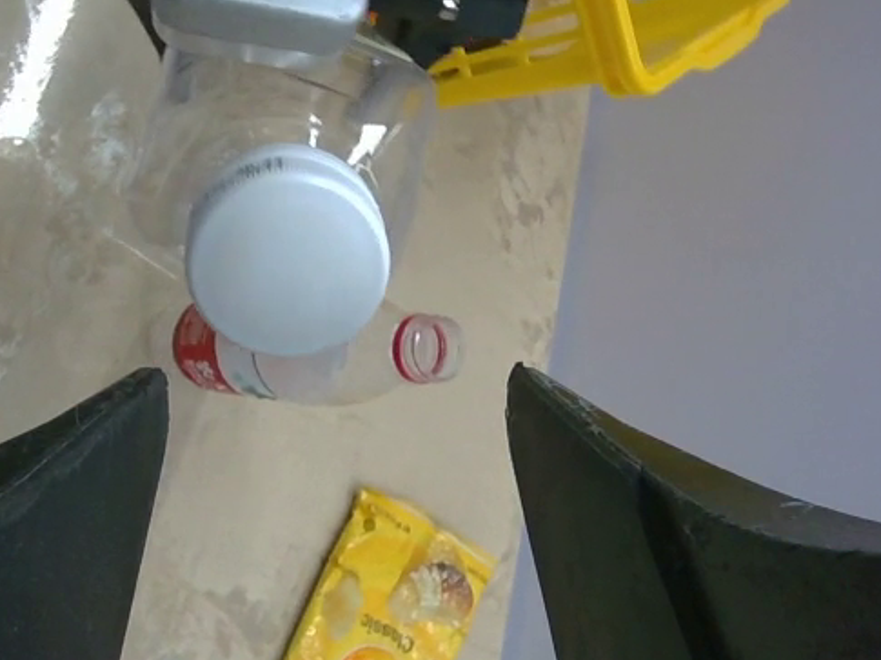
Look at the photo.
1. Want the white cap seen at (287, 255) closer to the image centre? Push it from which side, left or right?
Left
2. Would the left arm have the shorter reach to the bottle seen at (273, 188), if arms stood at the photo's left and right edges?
Yes
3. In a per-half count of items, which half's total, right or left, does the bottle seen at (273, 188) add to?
Left
